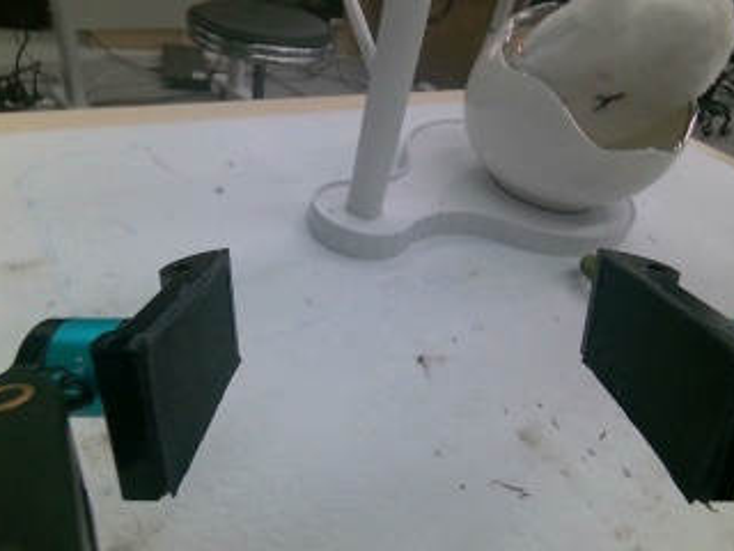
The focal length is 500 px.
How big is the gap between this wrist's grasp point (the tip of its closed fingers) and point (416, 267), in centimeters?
15.6

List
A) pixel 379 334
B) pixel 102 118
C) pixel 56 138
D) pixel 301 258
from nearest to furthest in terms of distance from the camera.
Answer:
1. pixel 379 334
2. pixel 301 258
3. pixel 56 138
4. pixel 102 118

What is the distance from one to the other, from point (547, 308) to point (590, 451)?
86 mm

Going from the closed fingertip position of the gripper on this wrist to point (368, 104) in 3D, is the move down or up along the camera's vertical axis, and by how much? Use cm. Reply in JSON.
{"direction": "up", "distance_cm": 9.1}

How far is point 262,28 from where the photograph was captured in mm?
1017

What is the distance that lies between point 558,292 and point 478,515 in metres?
0.149

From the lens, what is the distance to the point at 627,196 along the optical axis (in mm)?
299

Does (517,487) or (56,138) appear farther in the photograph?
(56,138)

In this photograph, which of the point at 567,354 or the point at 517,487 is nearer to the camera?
the point at 517,487

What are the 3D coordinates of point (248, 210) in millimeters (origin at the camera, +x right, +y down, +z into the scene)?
(-66, -37, 281)

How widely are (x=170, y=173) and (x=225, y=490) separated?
0.664 ft

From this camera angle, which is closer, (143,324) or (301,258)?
(143,324)

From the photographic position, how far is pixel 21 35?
2.077 meters

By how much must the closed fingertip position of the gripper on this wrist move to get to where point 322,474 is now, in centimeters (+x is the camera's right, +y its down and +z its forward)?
(-2.5, 5.9, 5.3)

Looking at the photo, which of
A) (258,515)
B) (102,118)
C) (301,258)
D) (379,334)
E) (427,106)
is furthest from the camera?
(427,106)

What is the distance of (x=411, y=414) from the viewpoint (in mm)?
192

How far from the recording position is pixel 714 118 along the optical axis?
3.077 metres

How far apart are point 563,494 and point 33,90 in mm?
2038

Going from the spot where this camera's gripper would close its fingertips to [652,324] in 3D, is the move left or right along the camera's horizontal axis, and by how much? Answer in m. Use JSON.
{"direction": "right", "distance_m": 0.039}

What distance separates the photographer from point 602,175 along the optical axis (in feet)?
0.908

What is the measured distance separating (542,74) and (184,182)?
0.210 meters

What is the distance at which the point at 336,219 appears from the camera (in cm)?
26.5

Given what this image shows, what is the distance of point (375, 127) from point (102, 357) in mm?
200

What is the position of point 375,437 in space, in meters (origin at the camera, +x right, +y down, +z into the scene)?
(0.003, 0.059, 0.181)

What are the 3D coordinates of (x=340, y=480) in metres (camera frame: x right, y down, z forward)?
(-0.009, 0.068, 0.165)

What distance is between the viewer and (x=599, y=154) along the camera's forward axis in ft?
0.873

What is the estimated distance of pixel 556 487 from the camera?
17.9cm
